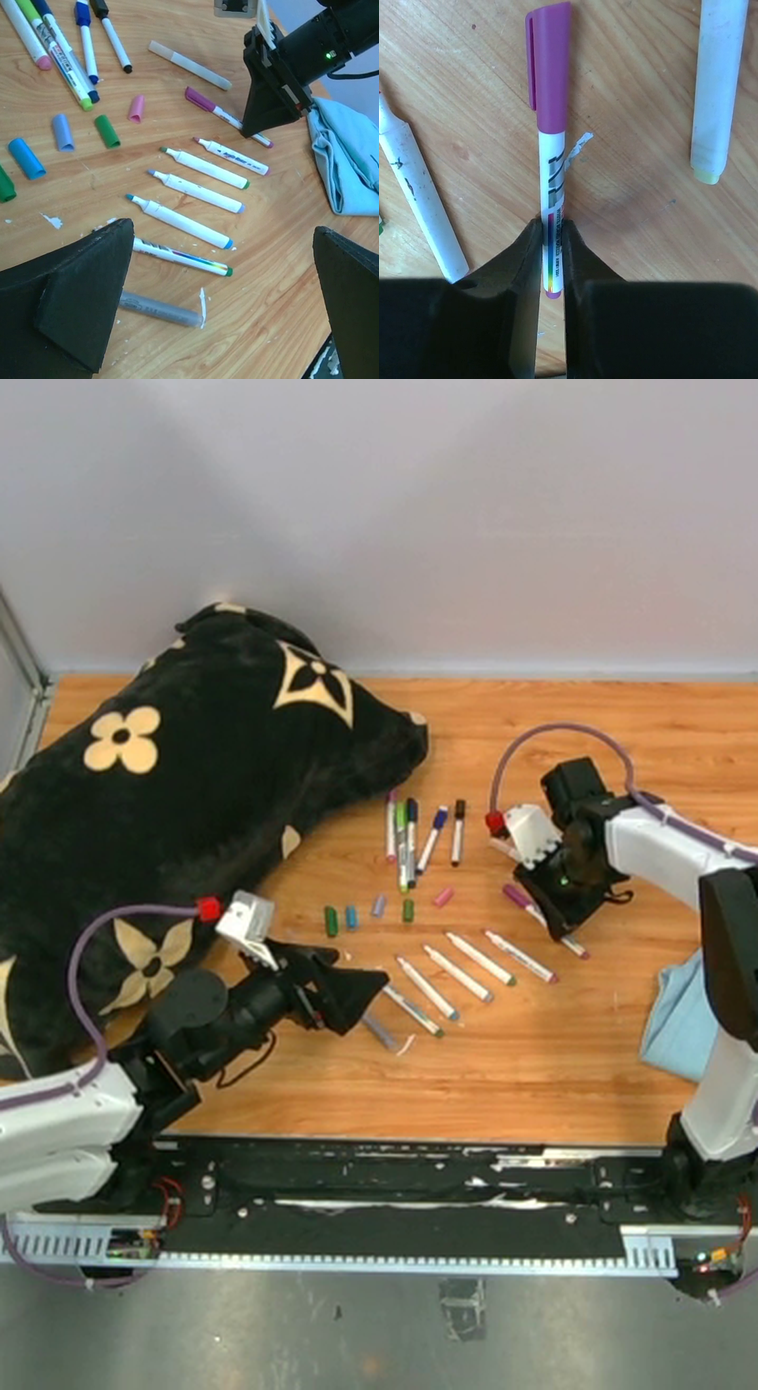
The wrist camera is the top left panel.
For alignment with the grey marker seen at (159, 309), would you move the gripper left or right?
Left.
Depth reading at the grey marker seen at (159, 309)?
23.3cm.
